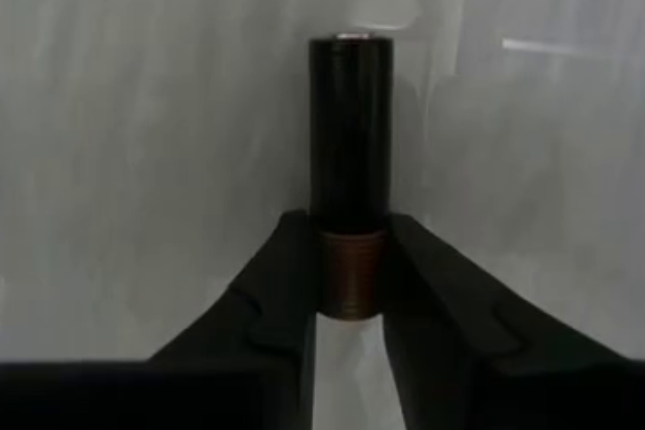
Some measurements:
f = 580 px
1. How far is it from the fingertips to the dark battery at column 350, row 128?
3 centimeters in a straight line.
